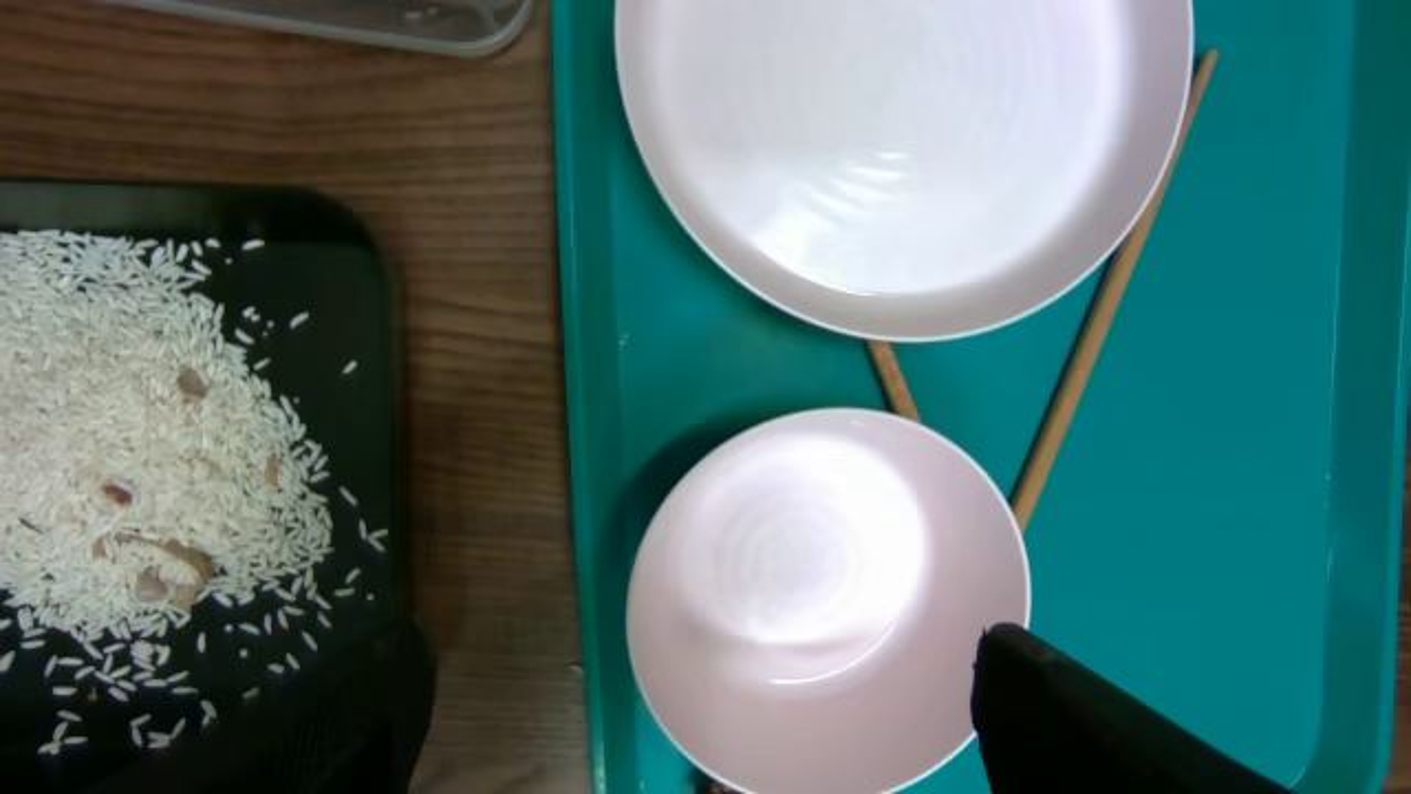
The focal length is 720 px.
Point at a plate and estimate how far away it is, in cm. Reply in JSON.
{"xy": [905, 146], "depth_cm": 24.2}
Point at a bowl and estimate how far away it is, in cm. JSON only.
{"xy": [830, 572], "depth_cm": 24.9}
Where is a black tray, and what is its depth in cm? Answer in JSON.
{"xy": [316, 272], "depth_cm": 22.7}
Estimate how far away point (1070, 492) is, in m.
0.266
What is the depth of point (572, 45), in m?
0.219
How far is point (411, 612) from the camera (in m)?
0.241
